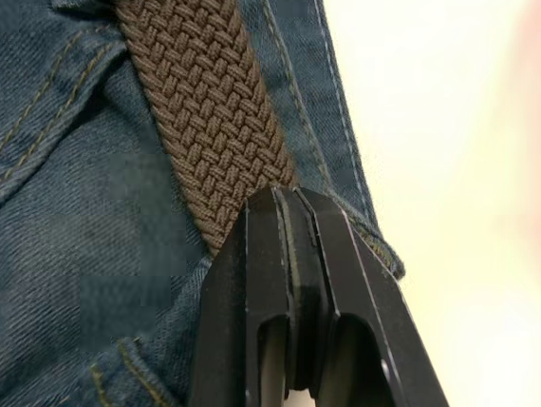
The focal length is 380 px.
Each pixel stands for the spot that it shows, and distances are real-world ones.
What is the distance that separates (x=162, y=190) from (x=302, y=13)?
2.83 inches

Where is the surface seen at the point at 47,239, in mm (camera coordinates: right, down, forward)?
(-53, 8, 87)

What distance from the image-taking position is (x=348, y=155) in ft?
0.397

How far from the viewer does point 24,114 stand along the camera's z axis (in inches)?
3.67

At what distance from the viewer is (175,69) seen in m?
0.098

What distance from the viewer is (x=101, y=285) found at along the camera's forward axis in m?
0.089

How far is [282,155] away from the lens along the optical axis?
0.338ft

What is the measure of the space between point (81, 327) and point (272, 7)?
0.102 meters

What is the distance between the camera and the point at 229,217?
0.098 meters

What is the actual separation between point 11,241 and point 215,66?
66 millimetres

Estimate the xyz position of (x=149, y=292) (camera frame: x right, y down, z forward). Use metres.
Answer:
(-0.030, 0.022, 0.092)

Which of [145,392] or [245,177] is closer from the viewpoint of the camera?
[145,392]

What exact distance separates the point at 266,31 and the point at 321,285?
0.264ft

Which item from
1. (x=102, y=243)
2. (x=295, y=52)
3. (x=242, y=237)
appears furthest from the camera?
(x=295, y=52)

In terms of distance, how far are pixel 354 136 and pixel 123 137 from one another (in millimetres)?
72

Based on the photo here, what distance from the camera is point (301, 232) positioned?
7.1 cm

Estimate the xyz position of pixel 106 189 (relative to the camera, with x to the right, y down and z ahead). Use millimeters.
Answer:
(-42, -4, 95)

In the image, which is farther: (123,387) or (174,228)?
(174,228)

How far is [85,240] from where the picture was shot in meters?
0.090

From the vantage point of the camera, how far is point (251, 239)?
6.8 cm

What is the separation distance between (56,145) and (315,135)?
0.073 meters

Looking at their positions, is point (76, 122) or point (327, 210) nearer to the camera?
point (327, 210)

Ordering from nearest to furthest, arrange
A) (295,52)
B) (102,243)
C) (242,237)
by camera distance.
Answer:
(242,237)
(102,243)
(295,52)
